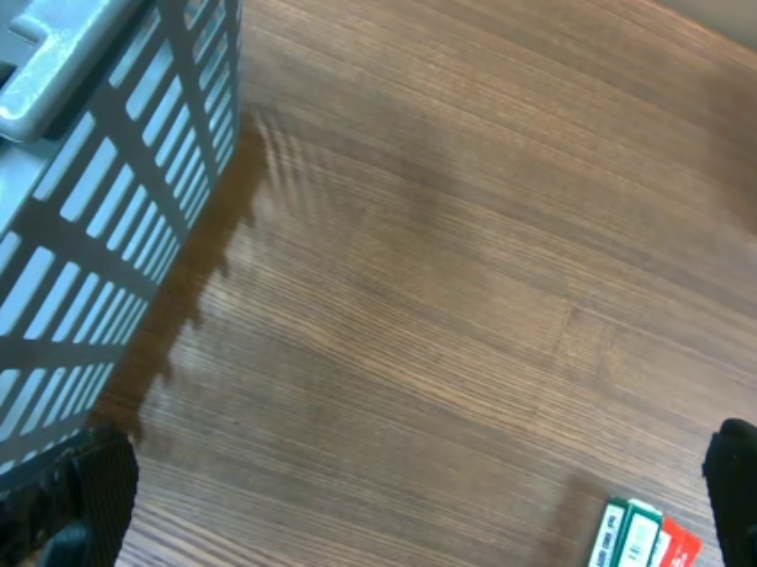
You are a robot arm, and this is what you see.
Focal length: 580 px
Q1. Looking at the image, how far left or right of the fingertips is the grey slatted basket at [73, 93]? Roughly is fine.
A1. That's 7 cm to the left.

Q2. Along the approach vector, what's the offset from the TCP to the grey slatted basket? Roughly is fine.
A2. Something like 4 cm.

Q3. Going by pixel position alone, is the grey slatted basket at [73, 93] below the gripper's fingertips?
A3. No.

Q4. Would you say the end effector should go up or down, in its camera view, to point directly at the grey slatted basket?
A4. Camera frame says up.

